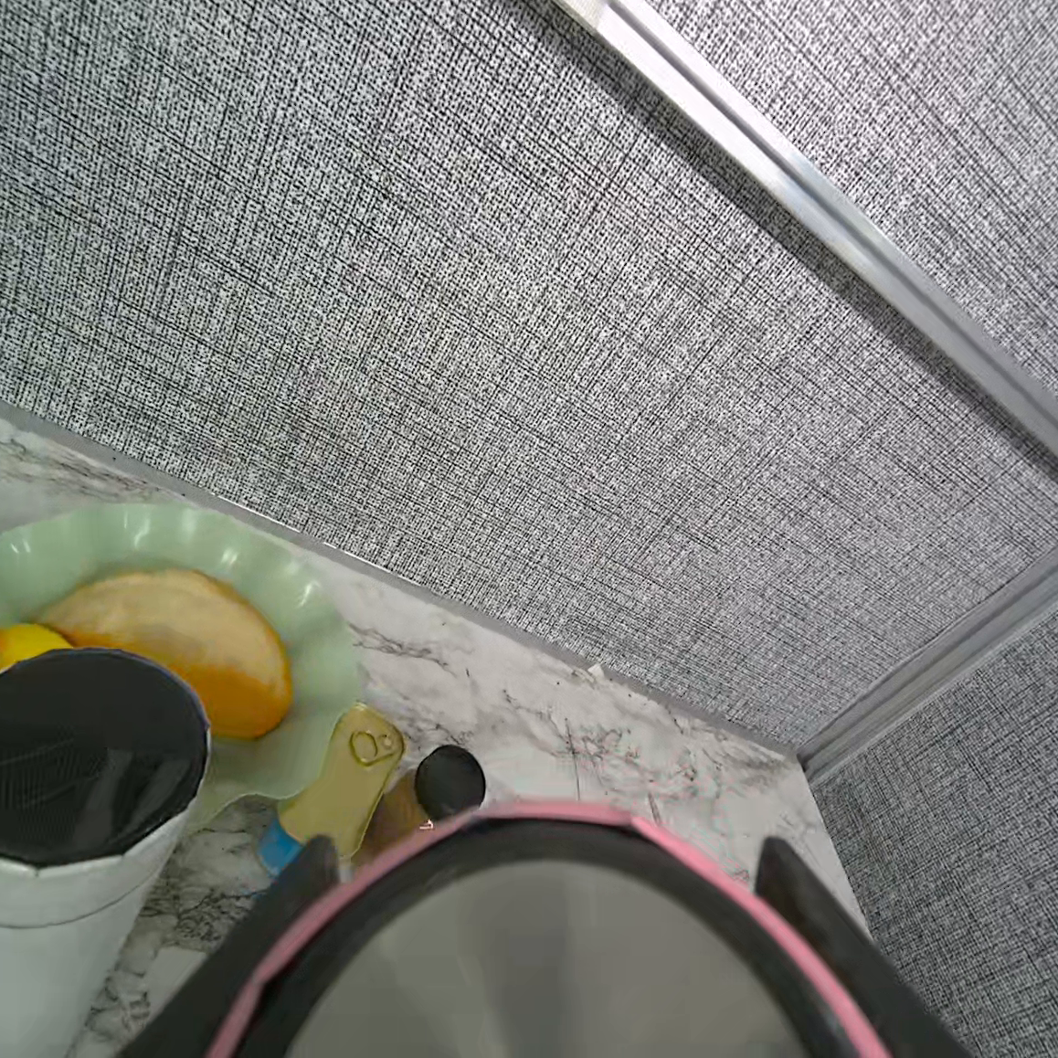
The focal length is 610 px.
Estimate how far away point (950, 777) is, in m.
0.713
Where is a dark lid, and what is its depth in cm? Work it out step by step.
Pixel: (450, 774)
Endpoints: (415, 792), (481, 768)
Apparent size = √((481 - 415)² + (792 - 768)²) = 70 px
Physical size ≈ 4.3 cm
Distance = focal length · physical size / apparent size = 610 · 4.3 / 70 = 37.5 cm
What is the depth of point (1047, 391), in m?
0.566
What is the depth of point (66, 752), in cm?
16.1
